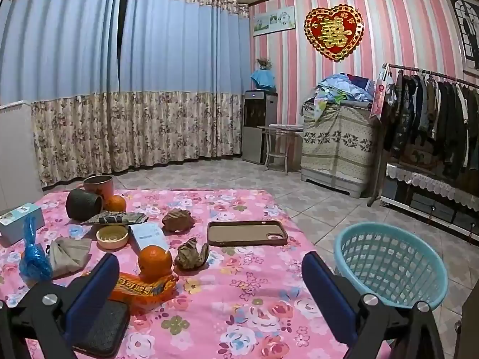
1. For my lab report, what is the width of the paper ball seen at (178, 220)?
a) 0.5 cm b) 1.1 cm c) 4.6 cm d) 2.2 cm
c
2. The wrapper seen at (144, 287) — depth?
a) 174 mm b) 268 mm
b
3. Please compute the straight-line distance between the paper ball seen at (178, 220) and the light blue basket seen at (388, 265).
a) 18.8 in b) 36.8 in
a
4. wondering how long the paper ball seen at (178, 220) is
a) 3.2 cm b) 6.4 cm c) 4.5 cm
b
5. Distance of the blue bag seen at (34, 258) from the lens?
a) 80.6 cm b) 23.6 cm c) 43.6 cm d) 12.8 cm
b
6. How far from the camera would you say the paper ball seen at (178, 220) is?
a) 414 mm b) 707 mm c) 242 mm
a
